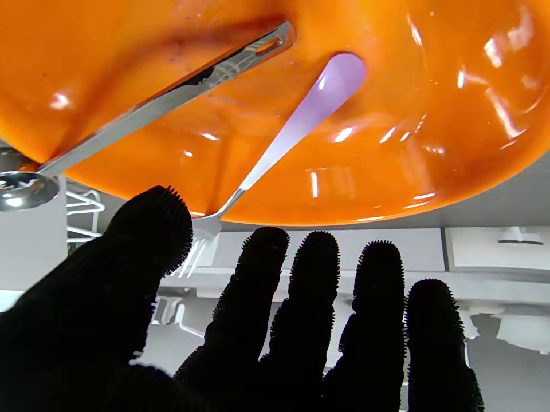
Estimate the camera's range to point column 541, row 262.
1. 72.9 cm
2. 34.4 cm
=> 2
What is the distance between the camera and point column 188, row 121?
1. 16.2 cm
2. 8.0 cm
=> 1
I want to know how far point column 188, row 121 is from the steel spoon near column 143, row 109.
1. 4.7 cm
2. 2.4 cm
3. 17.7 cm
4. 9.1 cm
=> 1
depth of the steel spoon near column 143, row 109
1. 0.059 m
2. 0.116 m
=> 2
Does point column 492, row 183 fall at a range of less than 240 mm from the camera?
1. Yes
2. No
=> 1
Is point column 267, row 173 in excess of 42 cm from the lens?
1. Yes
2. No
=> 2
